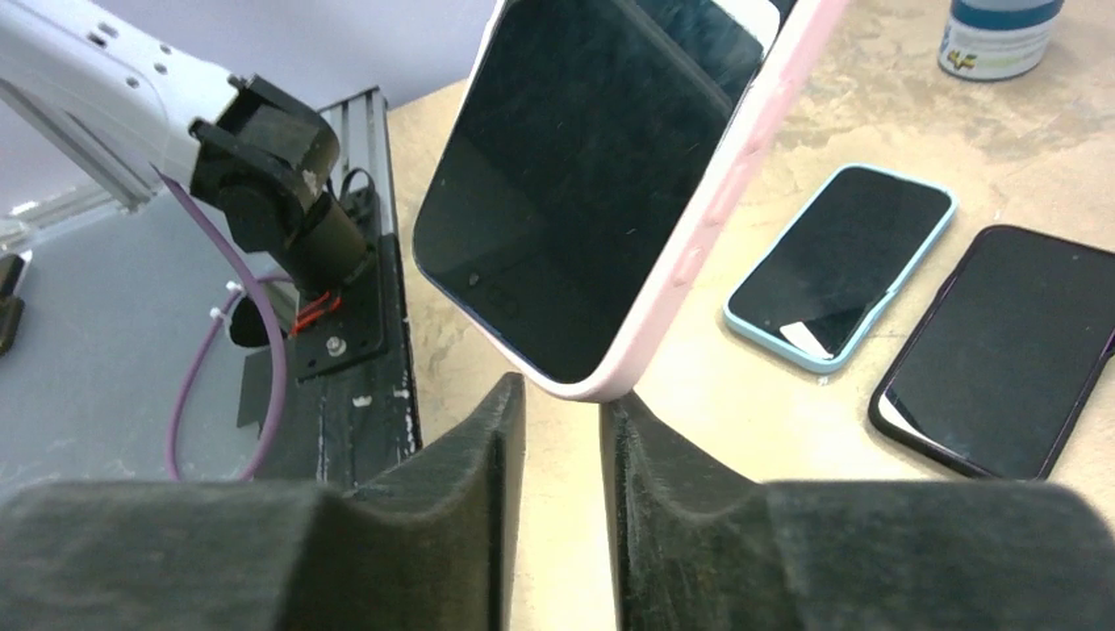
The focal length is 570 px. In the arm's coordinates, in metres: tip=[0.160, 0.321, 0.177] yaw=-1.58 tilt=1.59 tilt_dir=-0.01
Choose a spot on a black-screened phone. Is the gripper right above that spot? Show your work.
Black-screened phone: pixel (577, 171)
Where the gripper would land: (562, 383)
Error right in the picture: about 0.020 m
Error up in the picture: about 0.010 m
Picture right, in the arm's axes = (cos(yaw), sin(yaw)) = (cos(-1.58), sin(-1.58)) = (-0.009, -1.000)
Picture up, in the arm's axes = (-sin(yaw), cos(yaw)) = (1.000, -0.009)
Move = error right * picture right + error up * picture up = 0.020 * (-0.009, -1.000) + 0.010 * (1.000, -0.009) = (0.010, -0.020) m
Goal = tip + move = (0.160, 0.321) + (0.010, -0.020) = (0.170, 0.301) m
Length of the move = sqrt(0.010^2 + (-0.020)^2) = 0.022 m
Lined up (within 0.02 m)? 0.022 >= 0.02, so no
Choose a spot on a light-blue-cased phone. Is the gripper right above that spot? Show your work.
Light-blue-cased phone: pixel (843, 263)
Where the gripper would land: (562, 383)
Error right in the picture: about 0.127 m
Error up in the picture: about 0.156 m
Picture right, in the arm's axes = (cos(yaw), sin(yaw)) = (cos(-1.58), sin(-1.58)) = (-0.009, -1.000)
Picture up, in the arm's axes = (-sin(yaw), cos(yaw)) = (1.000, -0.009)
Move = error right * picture right + error up * picture up = 0.127 * (-0.009, -1.000) + 0.156 * (1.000, -0.009) = (0.155, -0.128) m
Goal = tip + move = (0.160, 0.321) + (0.155, -0.128) = (0.315, 0.193) m
Length of the move = sqrt(0.155^2 + (-0.128)^2) = 0.201 m
Lined up (within 0.02 m)? 0.201 >= 0.02, so no
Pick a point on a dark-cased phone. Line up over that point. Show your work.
Dark-cased phone: pixel (999, 350)
Where the gripper would land: (562, 383)
Error right in the picture: about 0.179 m
Error up in the picture: about 0.085 m
Picture right, in the arm's axes = (cos(yaw), sin(yaw)) = (cos(-1.58), sin(-1.58)) = (-0.009, -1.000)
Picture up, in the arm's axes = (-sin(yaw), cos(yaw)) = (1.000, -0.009)
Move = error right * picture right + error up * picture up = 0.179 * (-0.009, -1.000) + 0.085 * (1.000, -0.009) = (0.083, -0.180) m
Goal = tip + move = (0.160, 0.321) + (0.083, -0.180) = (0.243, 0.141) m
Length of the move = sqrt(0.083^2 + (-0.180)^2) = 0.198 m
Lined up to begin with (within 0.02 m)? 0.198 >= 0.02, so no
